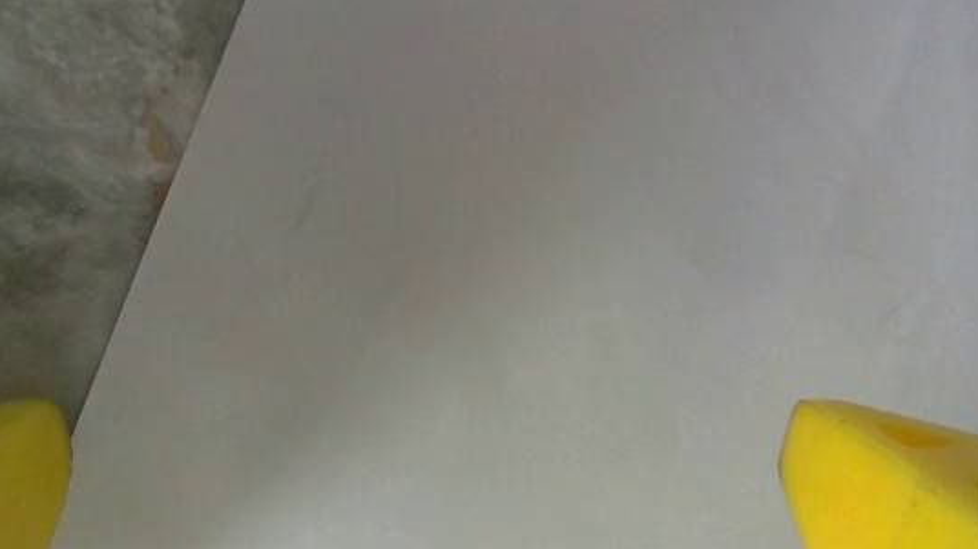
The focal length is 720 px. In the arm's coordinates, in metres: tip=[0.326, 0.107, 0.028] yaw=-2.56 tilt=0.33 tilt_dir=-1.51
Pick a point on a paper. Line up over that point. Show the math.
Paper: pixel (584, 163)
Going straight down, the gripper lands at: (408, 393)
Error right in the image ~ 0.026 m
Error up in the image ~ 0.034 m
Image right, in the arm's axes = (cos(yaw), sin(yaw)) = (cos(-2.56), sin(-2.56)) = (-0.836, -0.549)
Image up, in the arm's axes = (-sin(yaw), cos(yaw)) = (0.549, -0.836)
Move = error right * image right + error up * image up = 0.026 * (-0.836, -0.549) + 0.034 * (0.549, -0.836) = (-0.003, -0.043) m
New position = tip + move = (0.326, 0.107) + (-0.003, -0.043) = (0.323, 0.064) m
Distance to move = sqrt((-0.003)**2 + (-0.043)**2) = 0.043 m
Lined up to begin with (within 0.02 m)? 0.043 >= 0.02, so no
